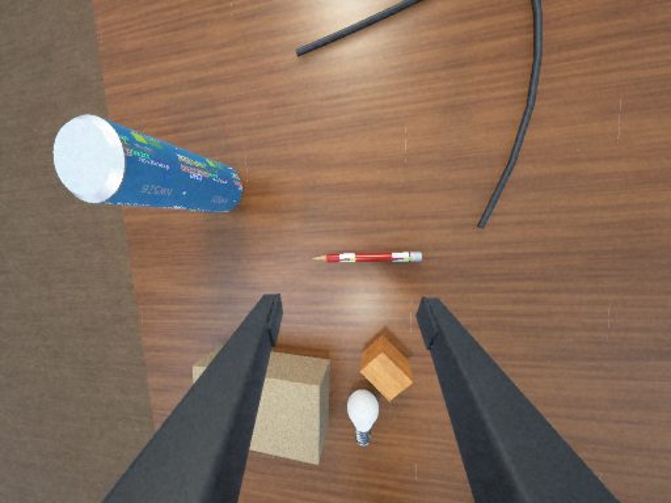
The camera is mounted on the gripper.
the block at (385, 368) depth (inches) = 8.9
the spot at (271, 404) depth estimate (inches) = 9.5
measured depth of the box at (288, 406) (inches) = 9.3
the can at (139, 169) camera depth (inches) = 6.1
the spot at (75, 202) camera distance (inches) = 52.0
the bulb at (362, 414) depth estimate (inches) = 9.4
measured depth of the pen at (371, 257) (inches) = 9.6
